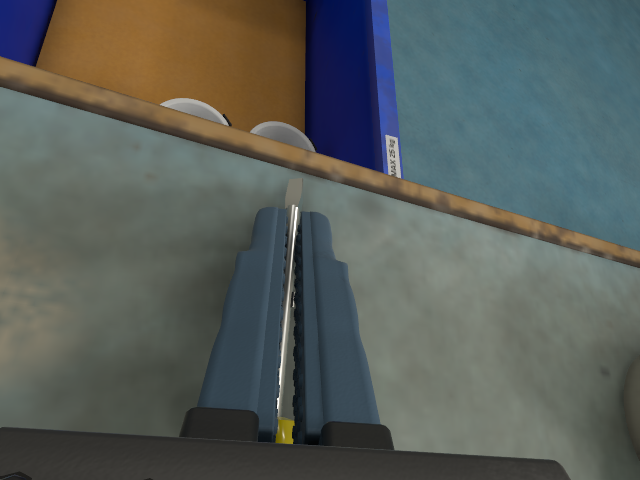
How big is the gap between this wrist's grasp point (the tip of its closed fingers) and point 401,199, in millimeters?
72

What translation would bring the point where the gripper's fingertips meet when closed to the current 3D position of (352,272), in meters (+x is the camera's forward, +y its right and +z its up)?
(0.019, 0.025, -0.018)

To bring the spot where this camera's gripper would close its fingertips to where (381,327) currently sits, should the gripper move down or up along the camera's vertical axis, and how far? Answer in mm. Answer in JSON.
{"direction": "down", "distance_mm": 42}

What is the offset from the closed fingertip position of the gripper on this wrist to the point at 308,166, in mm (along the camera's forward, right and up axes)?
(30, 6, 30)

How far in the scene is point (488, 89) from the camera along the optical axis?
162.1cm

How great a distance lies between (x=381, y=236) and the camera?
0.200 m

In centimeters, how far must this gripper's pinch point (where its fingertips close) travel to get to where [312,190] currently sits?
3.2

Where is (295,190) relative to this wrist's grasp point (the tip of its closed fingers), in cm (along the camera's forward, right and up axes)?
(1.0, 0.1, 1.6)

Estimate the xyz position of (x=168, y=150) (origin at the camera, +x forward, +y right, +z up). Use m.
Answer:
(0.172, -0.061, 0.036)

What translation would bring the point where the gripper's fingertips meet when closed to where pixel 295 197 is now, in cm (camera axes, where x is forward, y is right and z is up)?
(0.8, 0.1, 1.3)

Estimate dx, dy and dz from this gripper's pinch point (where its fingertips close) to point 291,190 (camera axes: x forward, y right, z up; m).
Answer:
(0.010, -0.001, 0.016)

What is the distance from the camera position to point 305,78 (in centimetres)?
69.8

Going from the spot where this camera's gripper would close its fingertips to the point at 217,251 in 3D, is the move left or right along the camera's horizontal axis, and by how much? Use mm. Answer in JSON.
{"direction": "left", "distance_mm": 28}

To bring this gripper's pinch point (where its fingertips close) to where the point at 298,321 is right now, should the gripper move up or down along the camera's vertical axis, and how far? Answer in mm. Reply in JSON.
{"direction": "down", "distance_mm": 25}

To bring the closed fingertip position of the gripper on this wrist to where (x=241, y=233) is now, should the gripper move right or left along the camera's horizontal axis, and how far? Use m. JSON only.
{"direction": "left", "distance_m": 0.020}

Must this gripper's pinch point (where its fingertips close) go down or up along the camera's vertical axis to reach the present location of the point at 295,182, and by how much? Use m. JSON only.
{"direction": "up", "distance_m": 0.020}

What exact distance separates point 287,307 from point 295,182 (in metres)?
0.054

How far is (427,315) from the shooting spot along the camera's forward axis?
0.637 ft
